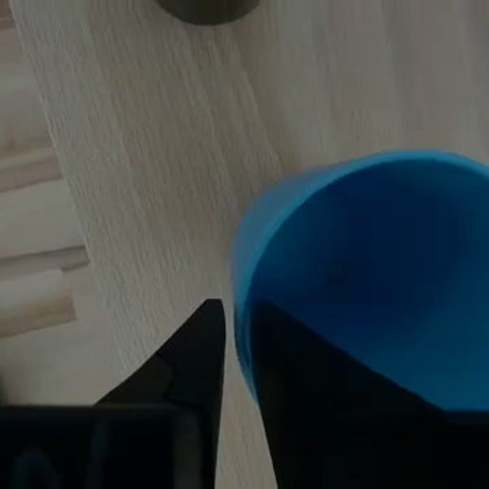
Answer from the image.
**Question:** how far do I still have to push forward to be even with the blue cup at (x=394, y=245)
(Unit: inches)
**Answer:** 1.8 inches

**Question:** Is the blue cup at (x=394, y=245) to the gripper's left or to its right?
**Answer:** Right

